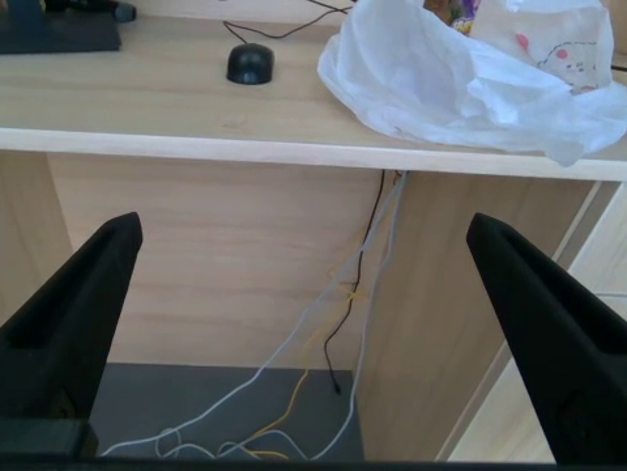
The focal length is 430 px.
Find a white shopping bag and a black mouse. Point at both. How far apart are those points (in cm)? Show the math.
White shopping bag: at (510, 89), depth ≈ 28.8 cm
Black mouse: at (252, 56), depth ≈ 47.5 cm
Difference across the image ≈ 21.3 cm
Depth difference = 47.5 - 28.8 = 18.7 cm
Straight-line distance = √(difference across the image² + depth difference²) = √(21.3² + 18.7²) = 28.3 cm
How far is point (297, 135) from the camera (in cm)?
36.1
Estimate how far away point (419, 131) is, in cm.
36.1
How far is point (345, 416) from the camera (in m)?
1.200
